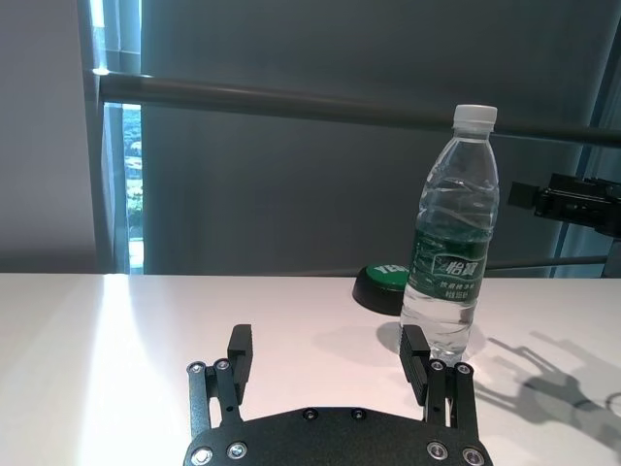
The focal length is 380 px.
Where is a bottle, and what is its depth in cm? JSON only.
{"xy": [458, 209], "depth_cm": 29.6}
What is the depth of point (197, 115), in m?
0.866
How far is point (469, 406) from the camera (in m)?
0.123
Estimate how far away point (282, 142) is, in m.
0.946
